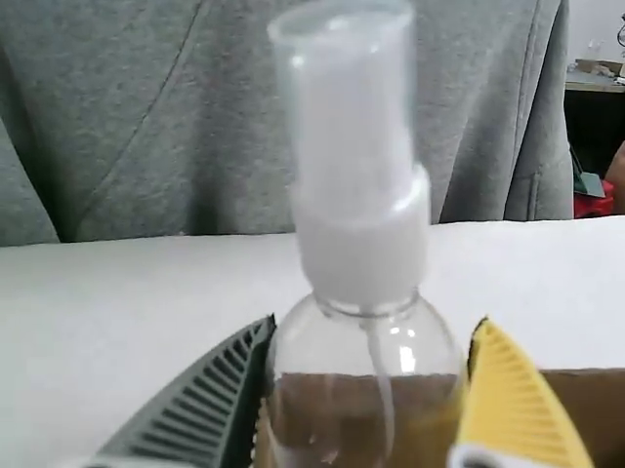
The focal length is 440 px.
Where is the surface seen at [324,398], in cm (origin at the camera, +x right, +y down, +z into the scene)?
(0.3, 3.6, 9.8)

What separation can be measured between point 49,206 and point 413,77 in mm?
268

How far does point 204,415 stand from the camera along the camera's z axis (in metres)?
0.086

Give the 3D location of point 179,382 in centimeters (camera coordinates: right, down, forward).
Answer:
(-2.8, 3.1, 9.2)

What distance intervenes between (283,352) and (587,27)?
243.4cm

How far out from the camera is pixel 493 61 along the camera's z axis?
0.330 metres

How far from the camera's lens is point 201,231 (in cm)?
32.4

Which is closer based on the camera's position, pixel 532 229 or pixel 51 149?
pixel 51 149

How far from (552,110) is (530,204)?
3.18 inches

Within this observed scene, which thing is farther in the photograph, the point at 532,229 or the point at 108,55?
the point at 532,229

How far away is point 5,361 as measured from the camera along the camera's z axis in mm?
201

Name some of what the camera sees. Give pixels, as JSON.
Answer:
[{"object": "clear bottle", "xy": [361, 381]}]

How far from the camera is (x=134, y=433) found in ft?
0.261

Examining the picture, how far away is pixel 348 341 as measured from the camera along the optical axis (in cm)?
9.9

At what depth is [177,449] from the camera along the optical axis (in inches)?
3.07

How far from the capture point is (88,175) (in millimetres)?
297

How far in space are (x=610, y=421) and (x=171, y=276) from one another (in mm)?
224

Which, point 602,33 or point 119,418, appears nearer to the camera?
point 119,418
